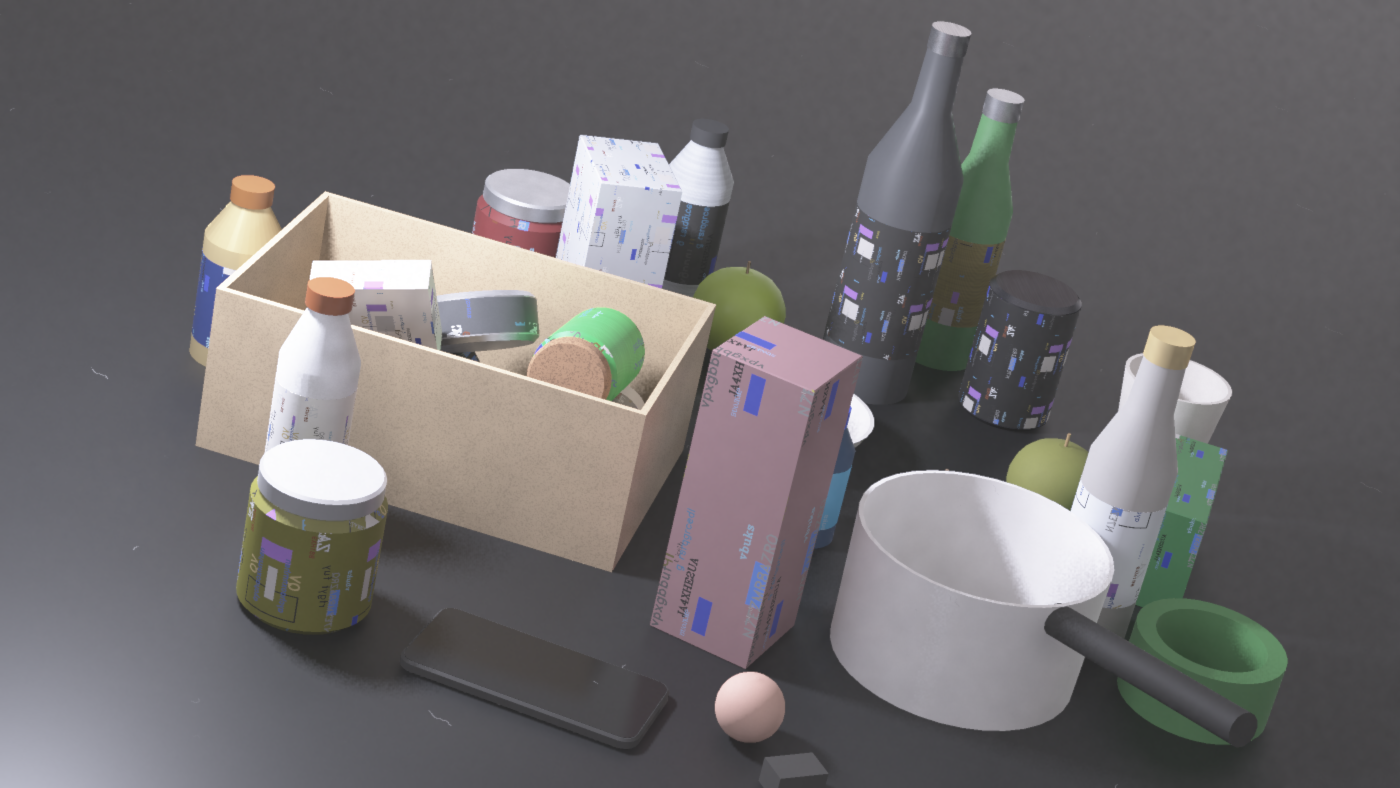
What's the length of the vector from the jar at <591, 354> to the can at <487, 320>?
0.3 ft.
What's the distance from my viewpoint to the phone at <536, 678>?
5.3 ft.
Need depth of the spot at <500, 339> from the camera.
5.9 ft.
From where this photo was taken, how far away is the can at <487, 320>?
5.9 ft.
The spot at <512, 389> — depth?
5.6 ft.
I need to know which of the spot at <946, 139> and the spot at <1151, 734> is farther from the camera.
The spot at <946, 139>.
Let me know the depth of the jar at <591, 354>.
5.8 ft.
distance from camera to the spot at <1224, 445>?
7.0 ft.
